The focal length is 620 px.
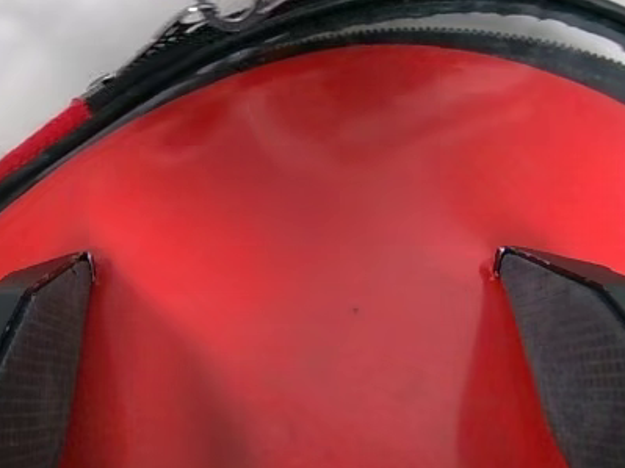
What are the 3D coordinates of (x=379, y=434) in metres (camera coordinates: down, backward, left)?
(0.030, -0.095, -0.010)

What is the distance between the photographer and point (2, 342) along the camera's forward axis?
6.6 cm

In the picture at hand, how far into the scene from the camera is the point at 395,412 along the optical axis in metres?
0.10

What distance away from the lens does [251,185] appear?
0.351ft

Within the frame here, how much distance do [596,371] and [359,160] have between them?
49 millimetres

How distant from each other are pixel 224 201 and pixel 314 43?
36 millimetres

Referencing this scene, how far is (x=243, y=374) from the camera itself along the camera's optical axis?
97 millimetres

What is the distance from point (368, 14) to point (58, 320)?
8.2 cm

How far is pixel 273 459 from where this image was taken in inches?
3.64

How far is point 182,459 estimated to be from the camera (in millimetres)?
91

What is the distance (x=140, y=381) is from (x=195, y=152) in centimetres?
4.0

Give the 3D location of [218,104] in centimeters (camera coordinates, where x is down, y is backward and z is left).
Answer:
(-2.3, -11.0, 1.7)

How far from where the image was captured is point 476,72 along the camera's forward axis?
0.378ft

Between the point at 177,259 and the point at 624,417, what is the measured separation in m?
0.07

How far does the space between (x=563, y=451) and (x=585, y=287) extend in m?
0.02

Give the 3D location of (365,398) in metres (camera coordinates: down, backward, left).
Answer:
(0.025, -0.097, -0.008)

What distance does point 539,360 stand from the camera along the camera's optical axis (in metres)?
0.10

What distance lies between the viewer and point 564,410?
0.09 m
